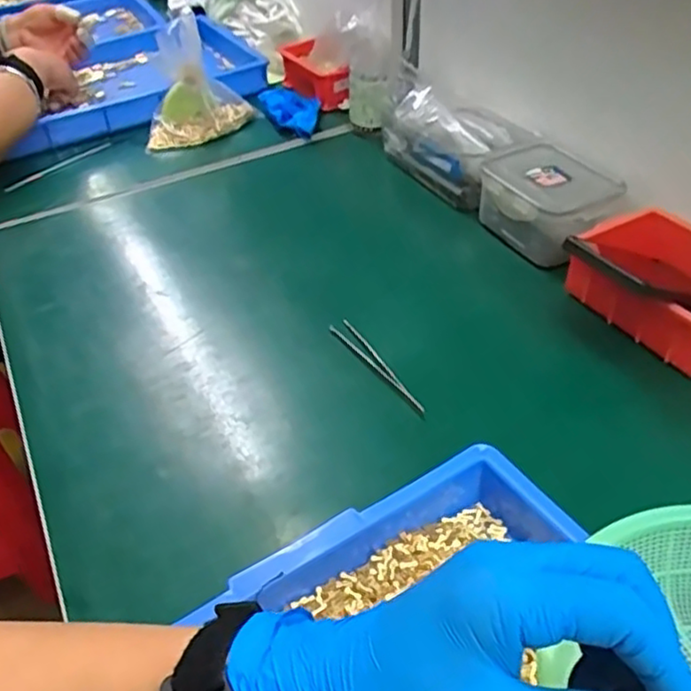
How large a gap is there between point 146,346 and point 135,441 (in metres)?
0.111

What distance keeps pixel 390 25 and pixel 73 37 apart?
465mm

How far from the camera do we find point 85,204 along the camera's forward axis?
801mm

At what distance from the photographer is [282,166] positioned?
0.852 meters

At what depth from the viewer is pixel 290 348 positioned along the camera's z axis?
1.924 feet

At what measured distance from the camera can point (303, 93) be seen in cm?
93.9

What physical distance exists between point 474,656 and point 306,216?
603 millimetres

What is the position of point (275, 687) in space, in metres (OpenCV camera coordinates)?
(-0.025, 0.123, 0.231)

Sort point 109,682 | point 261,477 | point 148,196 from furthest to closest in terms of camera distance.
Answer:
point 148,196, point 261,477, point 109,682

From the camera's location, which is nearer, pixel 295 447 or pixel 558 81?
pixel 295 447

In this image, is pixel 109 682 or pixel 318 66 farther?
pixel 318 66

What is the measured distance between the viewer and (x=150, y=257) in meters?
0.708

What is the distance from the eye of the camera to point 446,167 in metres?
0.733

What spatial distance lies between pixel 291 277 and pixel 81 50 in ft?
2.034

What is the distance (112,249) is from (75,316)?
109 millimetres

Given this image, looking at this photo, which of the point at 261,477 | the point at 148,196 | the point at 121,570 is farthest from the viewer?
the point at 148,196

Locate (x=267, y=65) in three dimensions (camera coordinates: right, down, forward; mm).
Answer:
(-117, -416, 1013)

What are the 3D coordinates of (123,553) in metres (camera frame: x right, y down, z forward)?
(-0.152, 0.142, 0.439)

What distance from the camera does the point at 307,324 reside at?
1.995 feet

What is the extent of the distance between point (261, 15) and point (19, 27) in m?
0.375

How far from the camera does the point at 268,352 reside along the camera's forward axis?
58.8 centimetres

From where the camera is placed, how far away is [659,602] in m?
0.212

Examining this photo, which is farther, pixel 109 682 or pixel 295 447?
pixel 295 447
